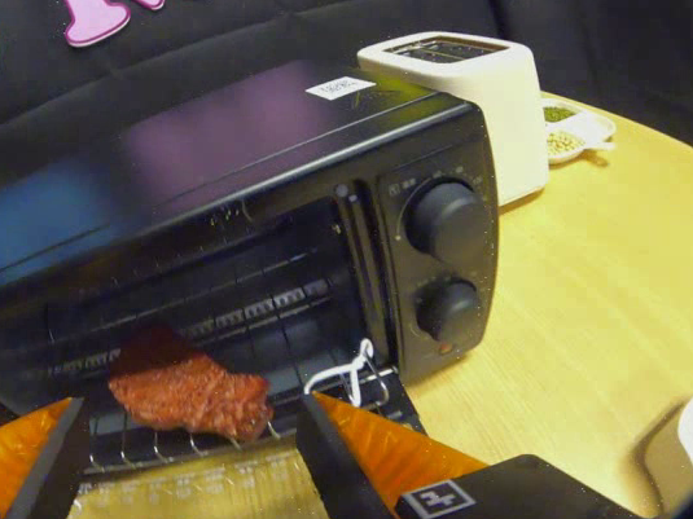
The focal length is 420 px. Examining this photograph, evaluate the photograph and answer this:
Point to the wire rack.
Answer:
[172,451]

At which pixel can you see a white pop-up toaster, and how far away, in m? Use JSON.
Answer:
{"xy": [485, 99], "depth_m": 0.316}

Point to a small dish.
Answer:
(580, 124)

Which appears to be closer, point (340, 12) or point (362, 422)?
point (362, 422)

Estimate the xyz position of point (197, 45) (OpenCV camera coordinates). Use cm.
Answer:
(-21.2, -39.8, 57.4)

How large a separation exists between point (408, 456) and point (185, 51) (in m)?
0.692

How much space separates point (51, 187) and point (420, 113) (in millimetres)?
228

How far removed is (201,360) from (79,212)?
0.112 metres

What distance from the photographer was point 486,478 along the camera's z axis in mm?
87

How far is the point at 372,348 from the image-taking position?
22.5 cm

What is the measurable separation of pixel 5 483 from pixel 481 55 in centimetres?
44.2

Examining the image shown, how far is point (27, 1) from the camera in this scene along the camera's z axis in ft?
1.319

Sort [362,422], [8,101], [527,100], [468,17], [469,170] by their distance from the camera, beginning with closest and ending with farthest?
1. [362,422]
2. [469,170]
3. [527,100]
4. [8,101]
5. [468,17]

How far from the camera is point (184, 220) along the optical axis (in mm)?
139

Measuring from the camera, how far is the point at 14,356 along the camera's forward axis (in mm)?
218

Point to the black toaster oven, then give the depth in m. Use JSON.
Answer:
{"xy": [250, 175], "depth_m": 0.151}

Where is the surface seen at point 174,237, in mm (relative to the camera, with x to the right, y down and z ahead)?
(-60, -9, 140)

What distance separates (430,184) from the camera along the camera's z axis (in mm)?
171

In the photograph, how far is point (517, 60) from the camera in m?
0.309

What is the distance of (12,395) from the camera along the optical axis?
0.639 feet

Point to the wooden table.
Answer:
[613, 293]

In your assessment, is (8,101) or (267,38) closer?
(8,101)
